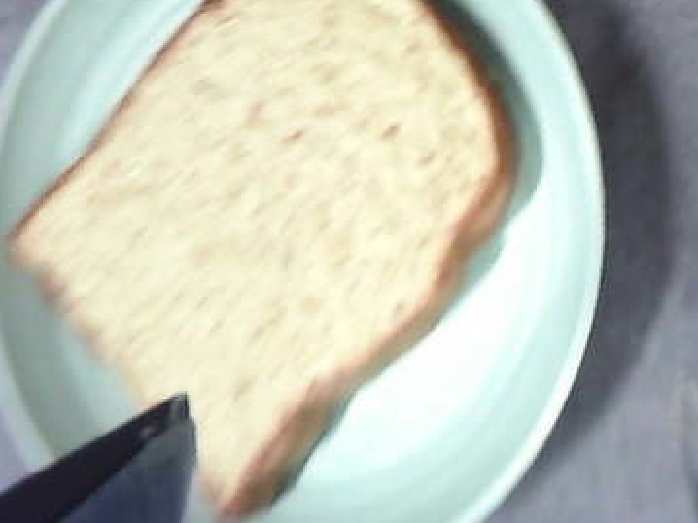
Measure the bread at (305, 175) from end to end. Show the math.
Real size ≈ 14.1 cm
Endpoints: (124, 376), (444, 23)
Size in the image = √((444 - 124)² + (376 - 23)²) = 476 px
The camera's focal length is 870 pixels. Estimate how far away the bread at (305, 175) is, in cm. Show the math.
Depth = focal length · real size / size in the image = 870 · 14.1 / 476 = 25.8 cm
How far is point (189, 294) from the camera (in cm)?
25.4
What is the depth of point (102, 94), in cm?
28.2
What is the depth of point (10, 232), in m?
0.279
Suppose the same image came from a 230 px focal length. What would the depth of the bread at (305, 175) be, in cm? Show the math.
Depth = focal length · real size / size in the image = 230 · 14.1 / 476 = 6.8 cm
